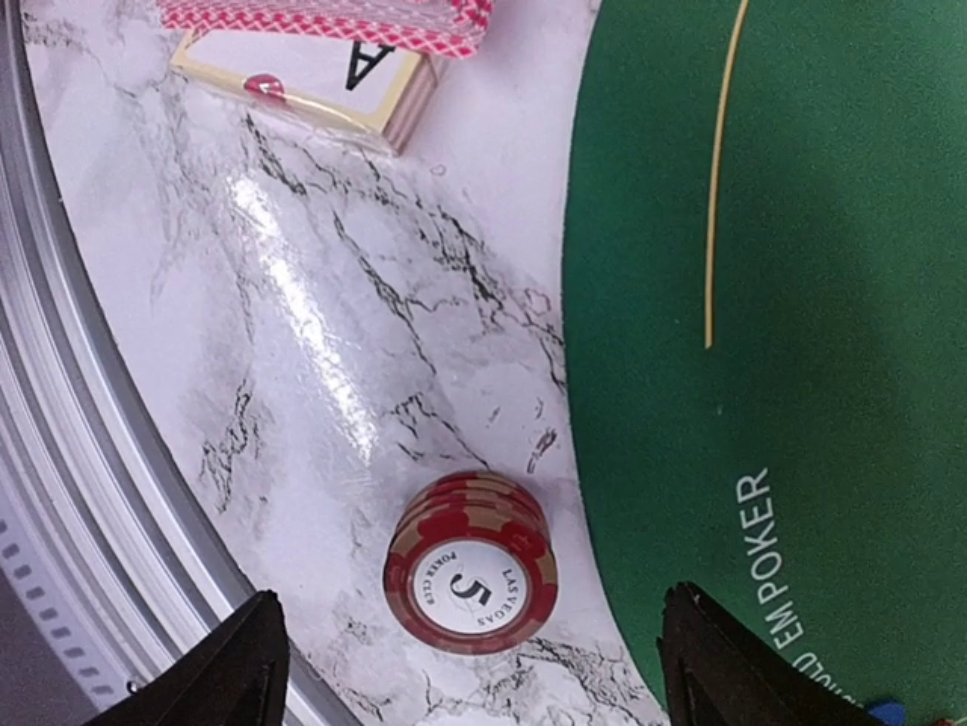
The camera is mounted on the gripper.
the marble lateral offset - left: 1.4 inches
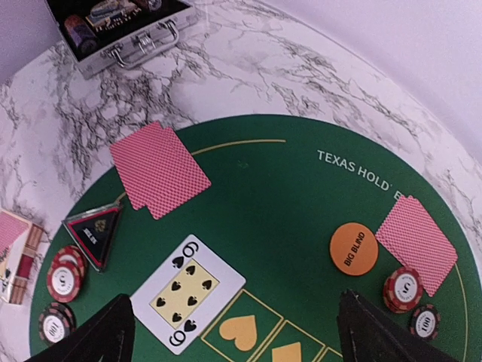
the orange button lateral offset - right: 4.2 inches
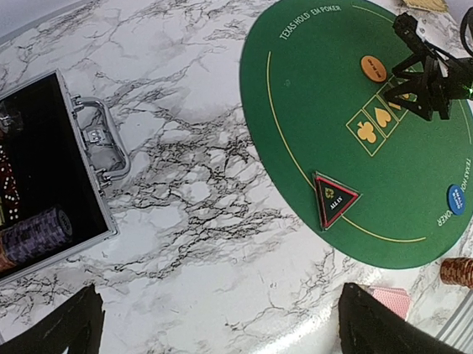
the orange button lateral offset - right: 9.7 inches
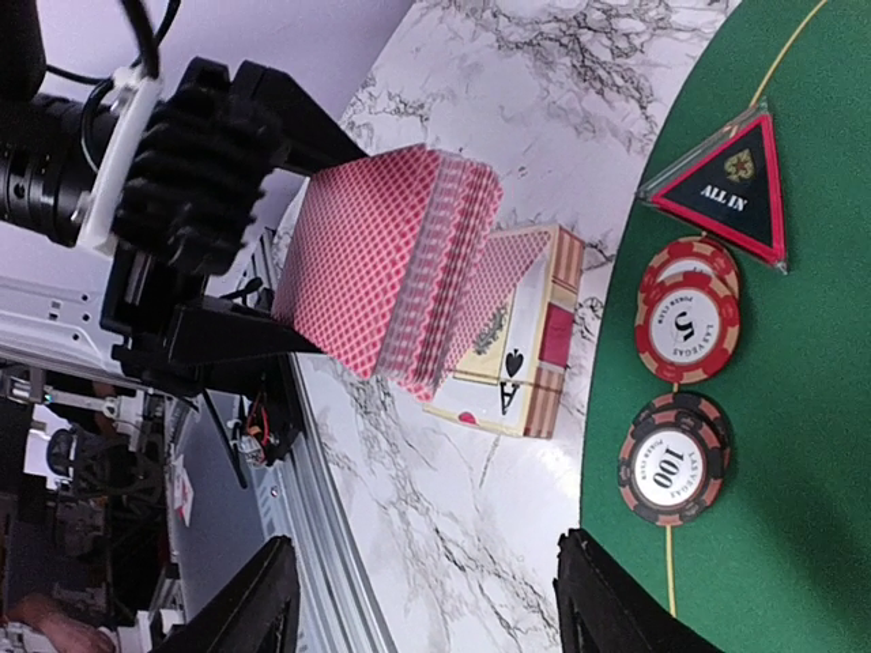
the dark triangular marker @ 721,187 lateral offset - right: 4.4 inches
